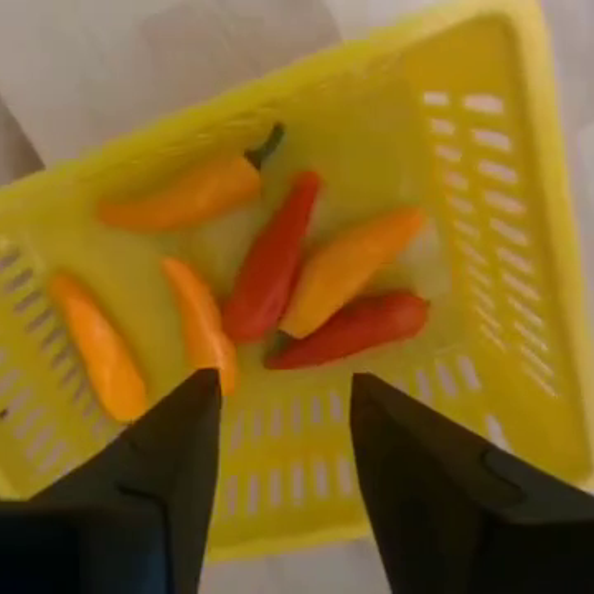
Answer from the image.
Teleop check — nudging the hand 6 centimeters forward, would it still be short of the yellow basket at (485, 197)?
nope

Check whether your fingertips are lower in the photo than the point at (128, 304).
Yep.

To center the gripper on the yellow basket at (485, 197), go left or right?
Going by the photo, right.

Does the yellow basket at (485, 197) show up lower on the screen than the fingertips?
Nope.

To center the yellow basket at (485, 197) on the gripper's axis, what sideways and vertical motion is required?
The gripper should go 4.4 centimeters to the right and 3.5 centimeters up.

